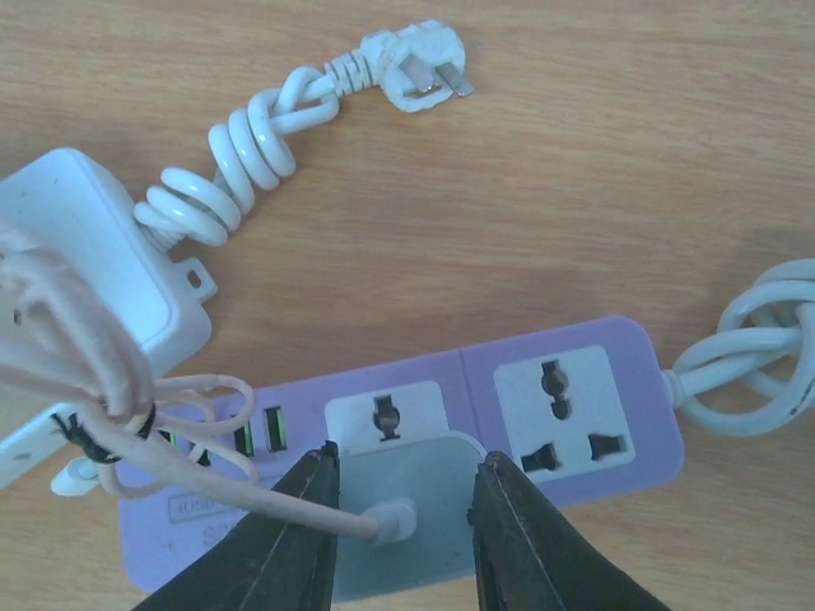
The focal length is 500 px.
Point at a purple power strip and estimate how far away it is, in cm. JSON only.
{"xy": [171, 527], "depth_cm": 13.5}
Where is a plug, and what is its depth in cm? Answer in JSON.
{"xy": [417, 63], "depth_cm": 17.8}
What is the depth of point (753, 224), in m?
0.18
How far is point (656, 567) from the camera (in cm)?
15.8
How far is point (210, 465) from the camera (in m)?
0.14
